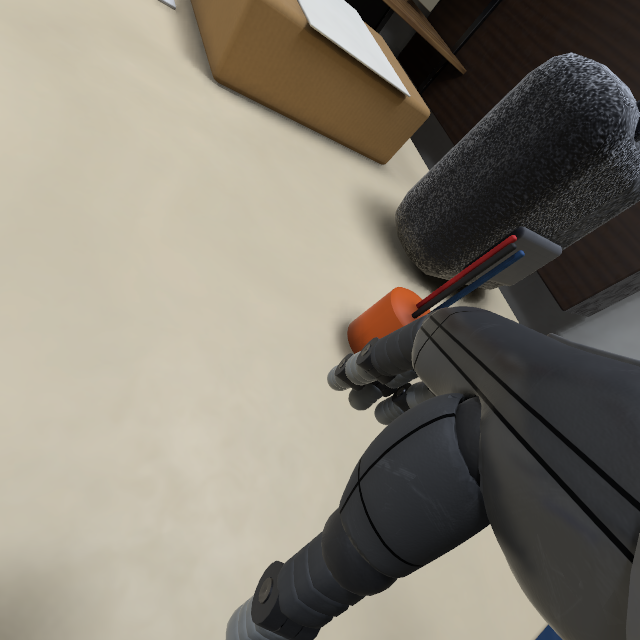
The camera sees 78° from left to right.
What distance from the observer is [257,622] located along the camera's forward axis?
0.310 feet

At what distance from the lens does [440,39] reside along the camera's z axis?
2.356m

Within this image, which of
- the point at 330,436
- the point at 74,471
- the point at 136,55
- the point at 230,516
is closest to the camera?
the point at 74,471

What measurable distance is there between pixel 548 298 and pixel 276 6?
7.392 feet

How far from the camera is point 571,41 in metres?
1.889

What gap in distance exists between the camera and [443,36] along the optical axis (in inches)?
96.16

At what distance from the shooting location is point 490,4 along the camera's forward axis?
2.196 m

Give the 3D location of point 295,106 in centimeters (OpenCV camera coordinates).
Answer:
(-5.3, -46.5, 85.9)

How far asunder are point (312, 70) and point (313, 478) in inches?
30.46

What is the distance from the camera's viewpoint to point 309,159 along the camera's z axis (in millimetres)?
846

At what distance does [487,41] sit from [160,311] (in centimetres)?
261.9

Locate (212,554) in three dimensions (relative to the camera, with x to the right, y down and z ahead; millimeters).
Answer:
(-91, 199, 336)

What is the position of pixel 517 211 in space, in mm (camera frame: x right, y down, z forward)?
(348, -191, 695)

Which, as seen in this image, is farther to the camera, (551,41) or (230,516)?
(551,41)

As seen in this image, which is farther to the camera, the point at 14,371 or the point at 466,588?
the point at 466,588

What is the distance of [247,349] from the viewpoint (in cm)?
47.4

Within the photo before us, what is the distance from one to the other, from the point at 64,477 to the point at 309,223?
53.3 centimetres

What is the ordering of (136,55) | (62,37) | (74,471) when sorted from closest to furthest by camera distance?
(74,471) → (62,37) → (136,55)

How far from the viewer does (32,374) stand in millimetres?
325

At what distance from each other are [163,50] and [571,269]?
183.5cm

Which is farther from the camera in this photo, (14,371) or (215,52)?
(215,52)

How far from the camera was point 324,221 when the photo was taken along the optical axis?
746 millimetres

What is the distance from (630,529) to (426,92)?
2942 millimetres
